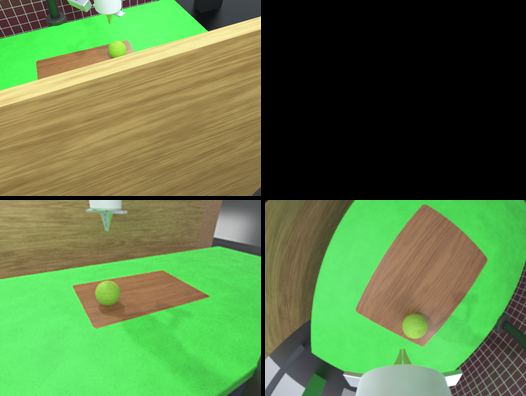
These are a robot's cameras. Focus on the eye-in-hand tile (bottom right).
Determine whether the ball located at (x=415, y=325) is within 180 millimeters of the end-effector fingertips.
Yep
